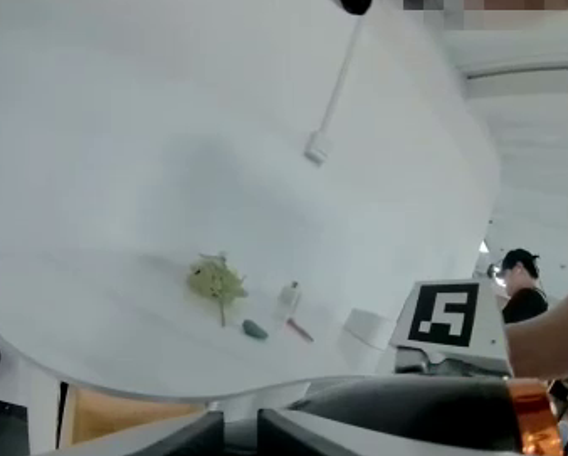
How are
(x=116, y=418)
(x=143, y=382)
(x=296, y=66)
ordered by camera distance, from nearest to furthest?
(x=143, y=382) < (x=116, y=418) < (x=296, y=66)

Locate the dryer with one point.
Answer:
[427, 409]

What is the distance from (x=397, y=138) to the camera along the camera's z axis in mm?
1213

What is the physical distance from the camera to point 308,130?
37.16 inches

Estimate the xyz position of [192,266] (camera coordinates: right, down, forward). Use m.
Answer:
(-0.235, 0.094, 0.621)

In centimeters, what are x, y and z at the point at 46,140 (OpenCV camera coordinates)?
(-61.5, -28.0, 51.9)

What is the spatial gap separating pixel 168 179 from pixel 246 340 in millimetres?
529

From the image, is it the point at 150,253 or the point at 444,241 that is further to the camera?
the point at 444,241

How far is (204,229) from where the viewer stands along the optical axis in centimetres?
76.1

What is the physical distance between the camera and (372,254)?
118.2cm

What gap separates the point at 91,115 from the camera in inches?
22.89

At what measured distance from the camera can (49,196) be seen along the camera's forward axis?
0.529m

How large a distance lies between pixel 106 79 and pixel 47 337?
72.8cm

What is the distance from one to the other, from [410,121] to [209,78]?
1.000m

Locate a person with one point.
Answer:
(521, 271)

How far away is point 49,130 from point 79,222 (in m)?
0.276

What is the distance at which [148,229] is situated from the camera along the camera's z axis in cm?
67.4

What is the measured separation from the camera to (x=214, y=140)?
0.768 meters

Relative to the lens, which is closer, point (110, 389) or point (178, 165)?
point (110, 389)

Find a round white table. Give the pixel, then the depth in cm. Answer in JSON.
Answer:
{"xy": [91, 332], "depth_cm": 22.1}
